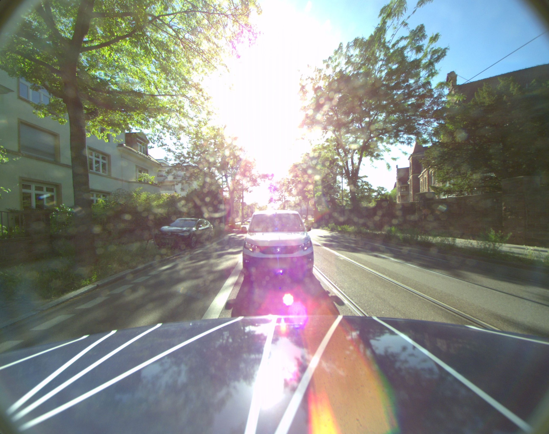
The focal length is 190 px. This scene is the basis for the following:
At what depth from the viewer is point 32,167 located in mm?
10999

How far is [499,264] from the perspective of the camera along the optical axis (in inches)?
230

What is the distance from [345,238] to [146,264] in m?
12.2

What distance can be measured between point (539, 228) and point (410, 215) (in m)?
6.65

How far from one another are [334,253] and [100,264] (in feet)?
27.6

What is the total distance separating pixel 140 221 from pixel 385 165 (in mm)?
20209

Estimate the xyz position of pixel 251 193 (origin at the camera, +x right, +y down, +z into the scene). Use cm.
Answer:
(-513, -562, 4183)

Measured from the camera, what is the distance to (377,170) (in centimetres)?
1859

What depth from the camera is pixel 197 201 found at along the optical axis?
26601mm

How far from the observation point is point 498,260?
6078 mm

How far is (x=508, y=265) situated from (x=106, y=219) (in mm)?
16229

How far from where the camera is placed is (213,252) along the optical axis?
975 cm

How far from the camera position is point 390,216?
1624 cm

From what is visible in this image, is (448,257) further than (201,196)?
No

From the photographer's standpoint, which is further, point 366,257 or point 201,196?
point 201,196

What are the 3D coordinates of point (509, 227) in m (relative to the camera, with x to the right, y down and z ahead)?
(9.90, 0.36, 8.18)

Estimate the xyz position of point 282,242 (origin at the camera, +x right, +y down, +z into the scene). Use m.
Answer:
(0.17, 0.57, 4.62)

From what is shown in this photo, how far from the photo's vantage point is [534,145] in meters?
10.2

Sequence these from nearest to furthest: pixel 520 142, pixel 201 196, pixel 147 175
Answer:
pixel 520 142, pixel 147 175, pixel 201 196

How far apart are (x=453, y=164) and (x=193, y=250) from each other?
17661 millimetres

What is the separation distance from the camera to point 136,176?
65.7 ft

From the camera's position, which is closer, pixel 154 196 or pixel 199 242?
pixel 199 242

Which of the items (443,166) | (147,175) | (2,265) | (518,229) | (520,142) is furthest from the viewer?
(147,175)
